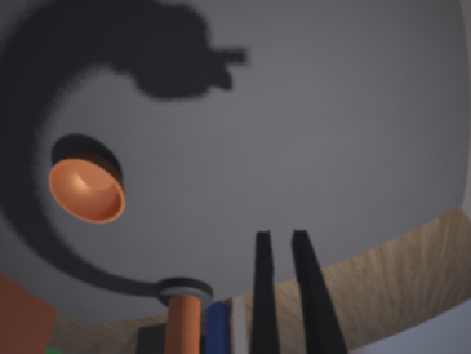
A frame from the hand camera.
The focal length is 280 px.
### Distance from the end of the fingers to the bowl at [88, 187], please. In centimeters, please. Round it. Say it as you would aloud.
twenty-two centimetres

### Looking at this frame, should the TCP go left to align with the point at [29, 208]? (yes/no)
yes

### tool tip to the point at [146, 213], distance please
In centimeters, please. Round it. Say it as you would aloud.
twenty-one centimetres

